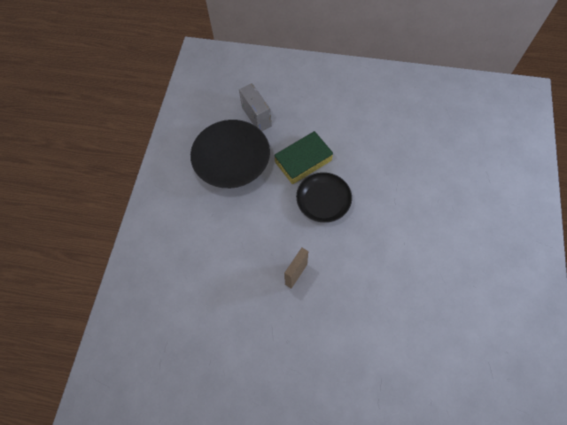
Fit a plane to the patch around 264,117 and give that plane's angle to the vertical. About 1°.
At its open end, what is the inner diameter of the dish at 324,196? About 101 mm.
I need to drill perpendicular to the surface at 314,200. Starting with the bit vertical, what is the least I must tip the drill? About 0°.
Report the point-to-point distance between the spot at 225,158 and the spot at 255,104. About 122 mm.
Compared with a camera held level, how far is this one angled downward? About 66°.
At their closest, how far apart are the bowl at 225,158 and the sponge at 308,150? About 12 mm.
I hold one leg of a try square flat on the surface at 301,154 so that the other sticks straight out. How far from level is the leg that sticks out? About 90°.
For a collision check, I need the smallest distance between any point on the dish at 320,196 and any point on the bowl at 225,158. About 72 mm.
